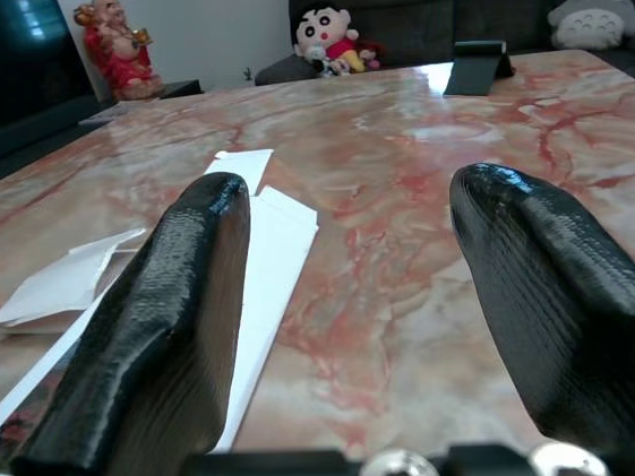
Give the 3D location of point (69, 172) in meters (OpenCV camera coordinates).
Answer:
(-0.348, -0.092, 0.634)

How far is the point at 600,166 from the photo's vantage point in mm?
388

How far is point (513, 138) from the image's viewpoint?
0.468m

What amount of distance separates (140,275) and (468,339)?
21.5cm

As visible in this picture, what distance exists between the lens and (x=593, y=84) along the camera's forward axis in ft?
1.918

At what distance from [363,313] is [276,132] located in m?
0.401

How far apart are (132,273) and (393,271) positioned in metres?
0.254

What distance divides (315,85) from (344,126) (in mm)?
279

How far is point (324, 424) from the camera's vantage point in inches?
8.43

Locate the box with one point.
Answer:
[256,265]

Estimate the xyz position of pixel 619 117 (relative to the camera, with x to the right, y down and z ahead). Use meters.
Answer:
(0.313, -0.126, 0.478)

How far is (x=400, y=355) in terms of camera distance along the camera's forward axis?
0.242 metres

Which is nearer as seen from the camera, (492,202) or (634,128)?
(492,202)

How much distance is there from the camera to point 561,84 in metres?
0.605

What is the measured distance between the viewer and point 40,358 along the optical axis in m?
0.284

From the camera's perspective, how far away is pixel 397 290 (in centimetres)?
28.7

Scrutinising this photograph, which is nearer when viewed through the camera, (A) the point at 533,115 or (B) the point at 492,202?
(B) the point at 492,202
